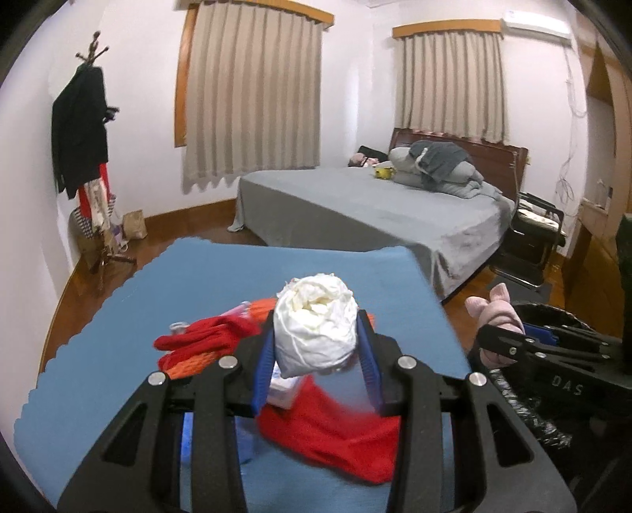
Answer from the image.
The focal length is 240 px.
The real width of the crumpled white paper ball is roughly 4.0 centimetres.
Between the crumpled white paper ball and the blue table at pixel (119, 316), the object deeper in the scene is the blue table.
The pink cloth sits 13.8 centimetres from the camera.
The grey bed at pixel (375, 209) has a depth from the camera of 103.9 centimetres.
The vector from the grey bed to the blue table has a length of 99.9 centimetres.
